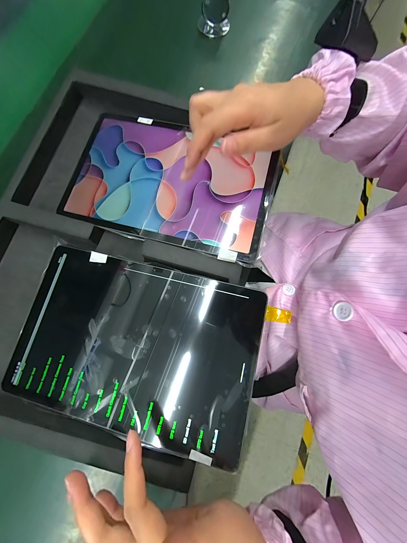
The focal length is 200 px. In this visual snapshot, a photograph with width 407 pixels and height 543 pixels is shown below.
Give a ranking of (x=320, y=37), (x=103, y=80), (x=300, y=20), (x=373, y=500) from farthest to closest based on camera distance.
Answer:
(x=300, y=20), (x=103, y=80), (x=320, y=37), (x=373, y=500)

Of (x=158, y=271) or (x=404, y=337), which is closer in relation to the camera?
(x=404, y=337)

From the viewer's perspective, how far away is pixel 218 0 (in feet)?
1.010

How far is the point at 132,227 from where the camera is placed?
0.241m

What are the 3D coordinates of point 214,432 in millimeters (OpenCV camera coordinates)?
(9, 151, 194)

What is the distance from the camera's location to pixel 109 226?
0.242 meters

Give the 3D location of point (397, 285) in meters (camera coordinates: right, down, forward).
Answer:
(0.175, 0.013, 0.191)

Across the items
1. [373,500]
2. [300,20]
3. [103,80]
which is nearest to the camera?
[373,500]

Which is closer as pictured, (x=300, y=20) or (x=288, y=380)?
(x=288, y=380)

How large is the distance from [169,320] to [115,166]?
21.1cm

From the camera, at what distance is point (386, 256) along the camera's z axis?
0.676 feet

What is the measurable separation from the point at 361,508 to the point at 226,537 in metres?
0.099

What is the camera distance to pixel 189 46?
0.356 metres

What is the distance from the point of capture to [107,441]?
19.7 cm

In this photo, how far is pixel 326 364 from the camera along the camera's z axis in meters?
0.206

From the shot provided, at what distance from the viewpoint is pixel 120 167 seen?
0.260m

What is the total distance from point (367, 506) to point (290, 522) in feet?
0.306

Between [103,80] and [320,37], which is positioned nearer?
[320,37]

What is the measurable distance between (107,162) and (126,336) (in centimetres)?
22.4

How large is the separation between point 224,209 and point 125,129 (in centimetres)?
17.7

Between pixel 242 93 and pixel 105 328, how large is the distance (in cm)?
26.6

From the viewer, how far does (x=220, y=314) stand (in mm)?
217

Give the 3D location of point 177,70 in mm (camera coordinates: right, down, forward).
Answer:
(-53, -404, 400)
